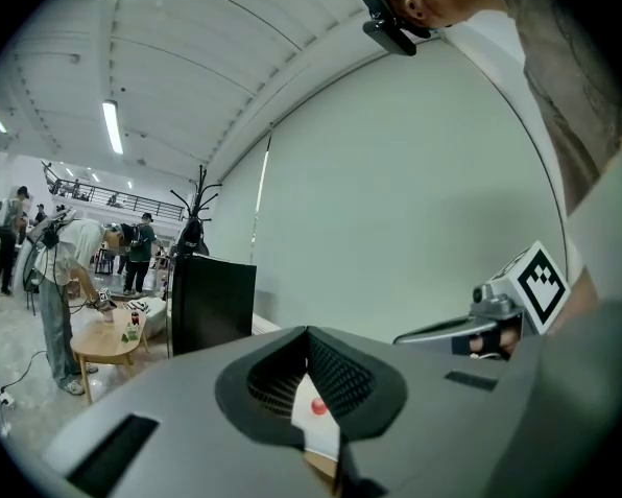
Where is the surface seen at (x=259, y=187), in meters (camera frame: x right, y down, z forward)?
(-0.463, -0.557, 1.326)

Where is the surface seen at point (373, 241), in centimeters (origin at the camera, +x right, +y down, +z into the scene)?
(25.5, -3.0, 62.3)

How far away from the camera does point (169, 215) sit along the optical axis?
375.9 centimetres

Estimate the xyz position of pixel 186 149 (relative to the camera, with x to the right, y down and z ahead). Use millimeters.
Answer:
(-1915, -1548, 1807)

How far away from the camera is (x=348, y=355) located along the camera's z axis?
66 millimetres

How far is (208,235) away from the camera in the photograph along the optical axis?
226.6 cm

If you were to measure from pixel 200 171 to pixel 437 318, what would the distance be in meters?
1.49

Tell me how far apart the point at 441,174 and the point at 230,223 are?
1.85 metres

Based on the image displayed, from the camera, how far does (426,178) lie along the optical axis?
0.51 m

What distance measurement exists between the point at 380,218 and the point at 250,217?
1.10m

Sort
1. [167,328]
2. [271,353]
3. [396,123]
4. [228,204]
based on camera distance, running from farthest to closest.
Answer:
1. [228,204]
2. [396,123]
3. [167,328]
4. [271,353]

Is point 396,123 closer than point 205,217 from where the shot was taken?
Yes

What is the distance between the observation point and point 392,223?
0.58 m

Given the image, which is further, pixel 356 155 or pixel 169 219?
pixel 169 219

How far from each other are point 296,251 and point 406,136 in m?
0.80

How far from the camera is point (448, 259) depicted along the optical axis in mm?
435

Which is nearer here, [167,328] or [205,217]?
[167,328]

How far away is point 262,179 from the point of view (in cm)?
131.3

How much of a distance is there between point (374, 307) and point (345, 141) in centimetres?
85.9

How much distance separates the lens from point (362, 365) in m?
0.06

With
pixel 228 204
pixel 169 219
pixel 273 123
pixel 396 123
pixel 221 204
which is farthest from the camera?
pixel 169 219

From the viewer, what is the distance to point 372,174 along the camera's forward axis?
65.8 centimetres

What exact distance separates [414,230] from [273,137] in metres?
1.51
